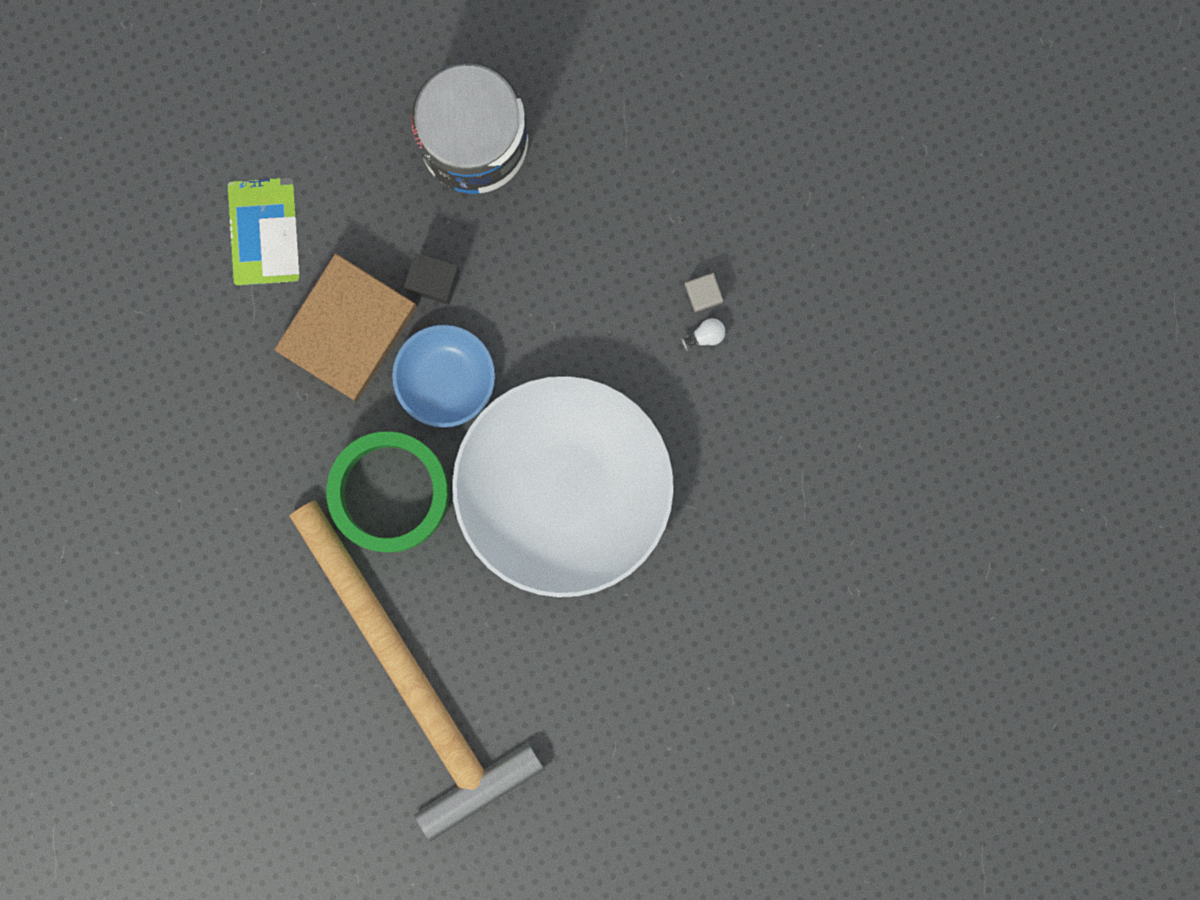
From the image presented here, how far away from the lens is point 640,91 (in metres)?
2.686

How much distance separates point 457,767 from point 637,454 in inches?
11.63

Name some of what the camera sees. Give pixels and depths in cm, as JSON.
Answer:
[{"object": "block", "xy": [704, 292], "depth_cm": 265.5}, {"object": "card", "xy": [263, 231], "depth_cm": 268.1}]

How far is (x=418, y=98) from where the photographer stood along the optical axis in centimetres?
253.7

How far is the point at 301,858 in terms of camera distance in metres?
2.662

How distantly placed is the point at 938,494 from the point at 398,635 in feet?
1.510

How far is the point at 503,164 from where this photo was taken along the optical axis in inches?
101.02

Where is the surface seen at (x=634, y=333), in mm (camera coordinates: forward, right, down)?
(2678, 29, -96)

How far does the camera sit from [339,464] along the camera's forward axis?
2.626 metres

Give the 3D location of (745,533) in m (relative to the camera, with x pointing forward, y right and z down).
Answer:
(2.672, 0.120, 0.069)

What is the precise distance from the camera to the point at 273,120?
2.685 metres

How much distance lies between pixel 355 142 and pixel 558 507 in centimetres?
34.7

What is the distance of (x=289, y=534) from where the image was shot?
8.767ft

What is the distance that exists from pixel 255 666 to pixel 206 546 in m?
0.107

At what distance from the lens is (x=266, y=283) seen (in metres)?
2.680
